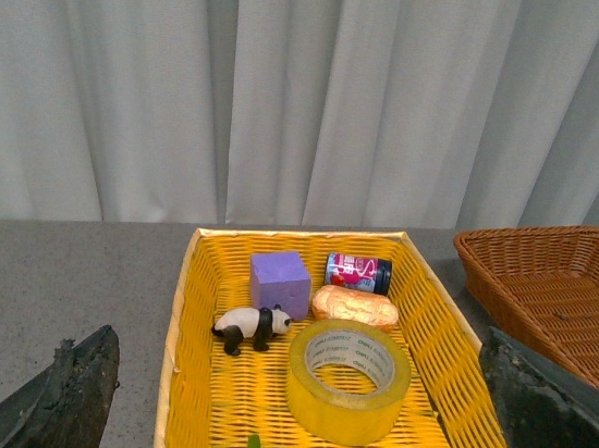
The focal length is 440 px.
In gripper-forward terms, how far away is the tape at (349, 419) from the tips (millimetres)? 167 mm.
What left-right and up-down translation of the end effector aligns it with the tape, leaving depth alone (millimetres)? Right: 68 mm, down: 225 mm.
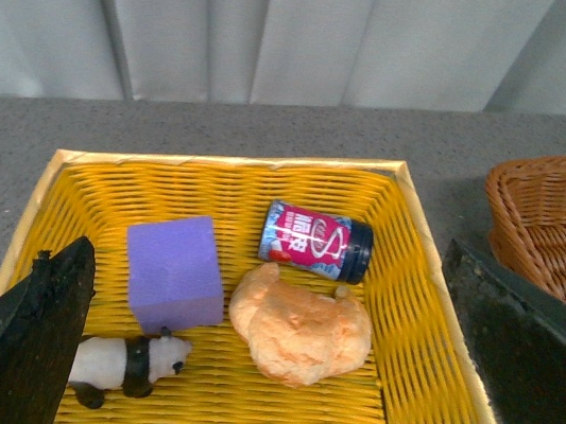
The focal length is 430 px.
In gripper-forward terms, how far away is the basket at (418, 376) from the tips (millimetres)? 87 mm.
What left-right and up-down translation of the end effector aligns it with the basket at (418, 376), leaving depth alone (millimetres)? Right: 112 mm, down: 176 mm.
